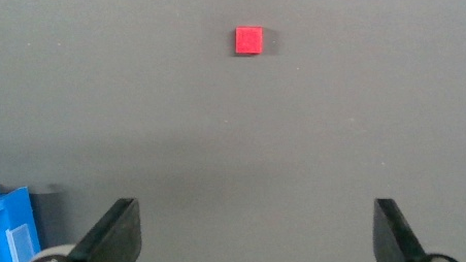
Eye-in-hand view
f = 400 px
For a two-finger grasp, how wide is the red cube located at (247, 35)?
3.8 centimeters
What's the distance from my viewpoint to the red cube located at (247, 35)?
57.1 centimeters
